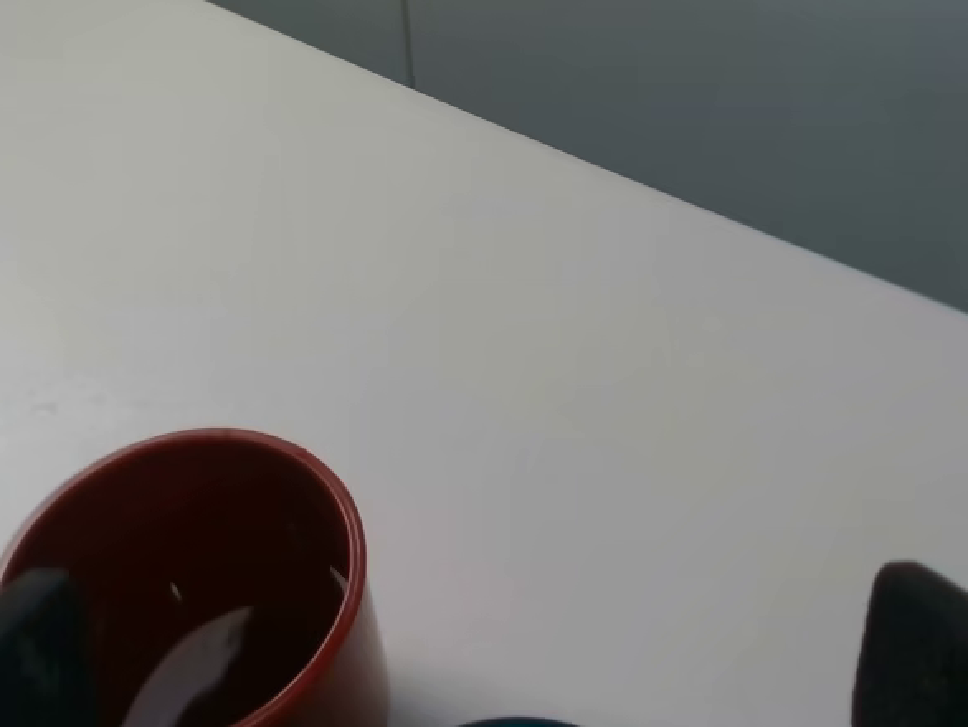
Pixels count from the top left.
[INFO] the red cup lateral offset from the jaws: Left by 7 centimetres.
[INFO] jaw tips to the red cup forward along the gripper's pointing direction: 15 centimetres.
